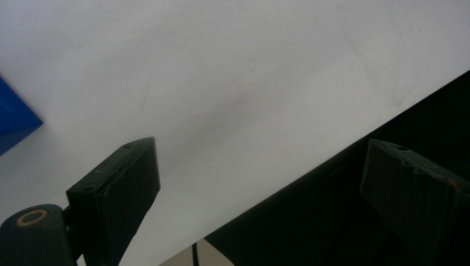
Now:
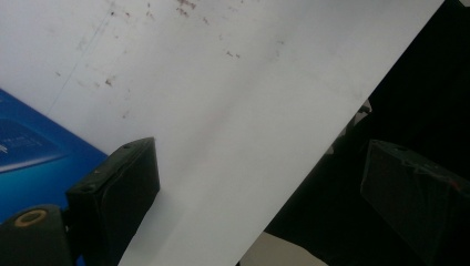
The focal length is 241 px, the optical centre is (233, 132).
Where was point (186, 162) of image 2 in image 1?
[109, 98]
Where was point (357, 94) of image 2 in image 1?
[397, 99]
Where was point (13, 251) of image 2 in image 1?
on the gripper
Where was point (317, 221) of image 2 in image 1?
[264, 243]
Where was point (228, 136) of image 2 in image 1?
[195, 84]
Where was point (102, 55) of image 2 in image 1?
out of view
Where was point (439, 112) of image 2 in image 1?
[455, 163]
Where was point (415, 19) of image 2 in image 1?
out of view
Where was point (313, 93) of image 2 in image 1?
[343, 71]
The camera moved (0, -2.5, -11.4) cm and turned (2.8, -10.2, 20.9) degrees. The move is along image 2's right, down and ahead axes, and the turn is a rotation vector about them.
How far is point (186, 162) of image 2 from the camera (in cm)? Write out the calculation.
Match in image 1: (109, 98)
Lens distortion: small
Corrected for the turn = (109, 98) rotated by (-2.8, 10.2, -20.9) degrees = (157, 147)
Shift in x = 157 - 186 = -29 px
Pixels from centre = 157 - 233 = -76 px
Depth = (focal length * move right - pixels from centre * move ahead) / shift = (241 * 0 - (-76) * (-11.4)) / (-29) = (0 - 866.4) / (-29) = -866.4 / (-29) = 29.9 cm
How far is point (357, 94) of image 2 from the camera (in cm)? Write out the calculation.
Match in image 1: (397, 99)
Lens distortion: small
Corrected for the turn = (397, 99) rotated by (-2.8, 10.2, -20.9) degrees = (440, 35)
Shift in x = 440 - 357 = 83 px
Pixels from centre = 440 - 233 = 207 px
Depth = (focal length * move right - pixels from centre * move ahead) / shift = (241 * 0 - 207 * (-11.4)) / 83 = (0 - (-2359.8)) / 83 = 2359.8 / 83 = 28.4 cm
